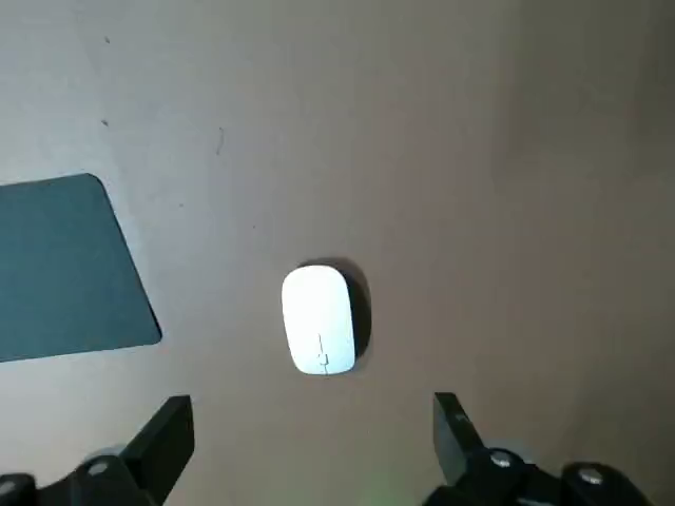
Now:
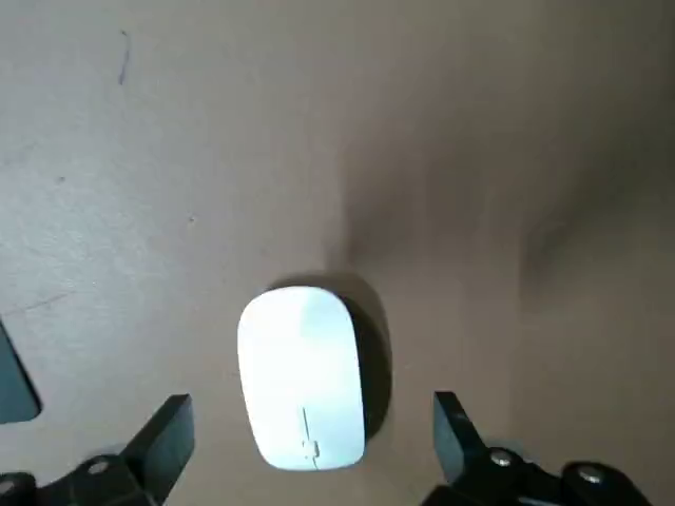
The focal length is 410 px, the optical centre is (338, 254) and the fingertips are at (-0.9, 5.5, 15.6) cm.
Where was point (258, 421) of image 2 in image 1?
[293, 341]
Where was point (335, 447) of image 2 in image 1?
[338, 359]
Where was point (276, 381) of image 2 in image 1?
[304, 319]
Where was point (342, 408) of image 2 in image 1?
[341, 336]
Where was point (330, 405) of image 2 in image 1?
[334, 334]
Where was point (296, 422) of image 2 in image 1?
[315, 342]
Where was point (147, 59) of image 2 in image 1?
[232, 142]
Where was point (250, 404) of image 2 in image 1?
[288, 331]
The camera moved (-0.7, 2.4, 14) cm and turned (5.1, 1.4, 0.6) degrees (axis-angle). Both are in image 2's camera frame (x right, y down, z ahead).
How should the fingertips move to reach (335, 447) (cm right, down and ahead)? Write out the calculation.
Same point in image 1: (338, 359)
Lens distortion: small
Without the rotation = (338, 359) rotated by (-5.1, -1.4, -0.6) degrees = (329, 399)
Parallax in y = 399 - 447 = -48 px
Pixels from centre = 399 - 254 = 145 px
Depth = (focal length * move down - pixels from centre * move ahead) / parallax = (410 * 2.4 - 145 * 14) / (-48) = (984 - 2030) / (-48) = -1046 / (-48) = 21.8 cm
Right of the camera = (x - centre x) * depth / focal length = (335 - 338) * 21.8 / 410 = -0.2 cm
Down from the camera = (y - centre y) * depth / focal length = (447 - 254) * 21.8 / 410 = 10.3 cm
Offset = (right, down, depth) - fingertips = (-0.2, 10.3, 21.8) - (-0.9, 5.5, 15.6) = (0.7, 4.8, 6.2) cm
Is that point where the fingertips would close? no
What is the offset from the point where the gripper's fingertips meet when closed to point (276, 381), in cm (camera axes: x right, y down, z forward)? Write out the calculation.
Same point in image 1: (304, 319)
Lens distortion: small
Without the rotation = (304, 319) rotated by (-5.1, -1.4, -0.6) degrees = (294, 358)
Parallax in y = 358 - 381 = -23 px
Pixels from centre = 358 - 254 = 104 px
Depth = (focal length * move down - pixels from centre * move ahead) / parallax = (410 * 2.4 - 104 * 14) / (-23) = (984 - 1456) / (-23) = -472 / (-23) = 20.5 cm
Right of the camera = (x - centre x) * depth / focal length = (276 - 338) * 20.5 / 410 = -3.1 cm
Down from the camera = (y - centre y) * depth / focal length = (381 - 254) * 20.5 / 410 = 6.3 cm
Offset = (right, down, depth) - fingertips = (-3.1, 6.3, 20.5) - (-0.9, 5.5, 15.6) = (-2.2, 0.8, 4.9) cm
Is that point where the fingertips would close? no
